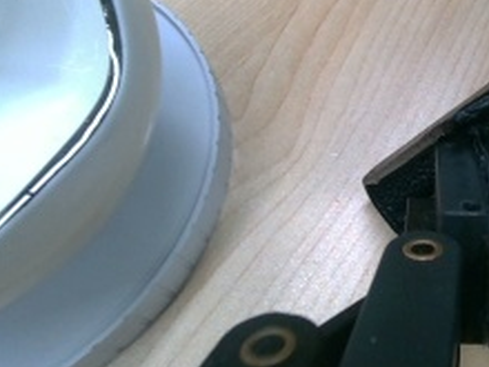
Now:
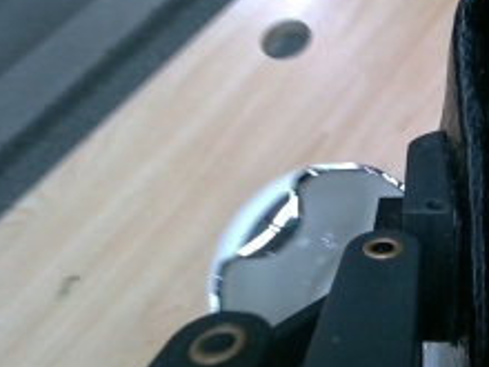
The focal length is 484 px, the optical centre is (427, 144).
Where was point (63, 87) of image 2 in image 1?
out of view
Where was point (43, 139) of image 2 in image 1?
out of view
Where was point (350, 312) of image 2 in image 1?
on the gripper
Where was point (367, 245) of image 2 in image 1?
on the gripper
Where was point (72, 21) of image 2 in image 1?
out of view
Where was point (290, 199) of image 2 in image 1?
out of view
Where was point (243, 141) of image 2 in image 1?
out of view
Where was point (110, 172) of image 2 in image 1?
out of view
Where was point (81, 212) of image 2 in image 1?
out of view
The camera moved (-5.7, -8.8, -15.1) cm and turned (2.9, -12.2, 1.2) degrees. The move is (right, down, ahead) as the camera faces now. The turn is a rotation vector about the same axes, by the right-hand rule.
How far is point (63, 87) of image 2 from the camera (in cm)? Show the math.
In image 1: out of view, so can't triangulate
Depth by eye ≈ 124.2 cm
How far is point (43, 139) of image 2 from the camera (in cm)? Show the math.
In image 1: out of view, so can't triangulate
Depth by eye ≈ 116.9 cm
